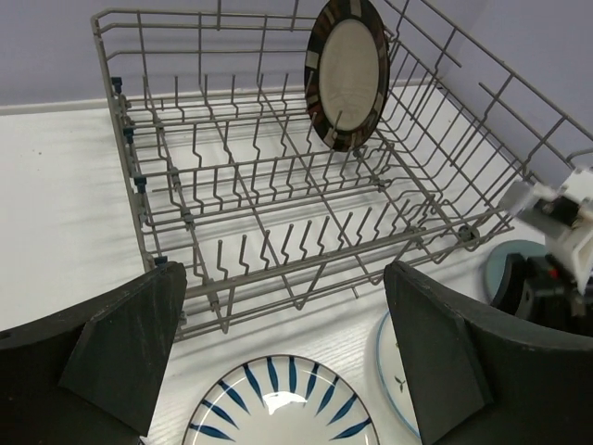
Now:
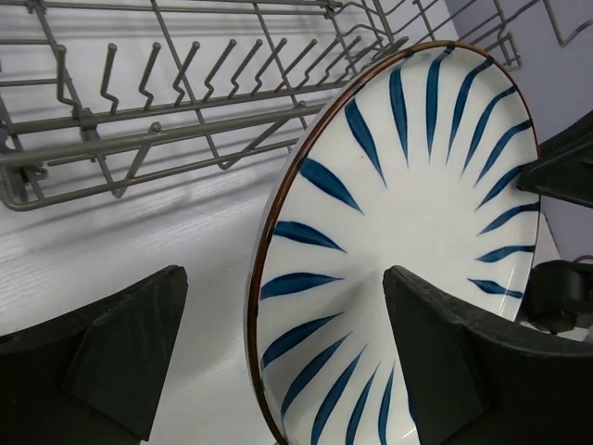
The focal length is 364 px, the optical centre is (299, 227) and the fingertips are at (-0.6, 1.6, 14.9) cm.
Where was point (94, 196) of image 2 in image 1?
[212, 333]
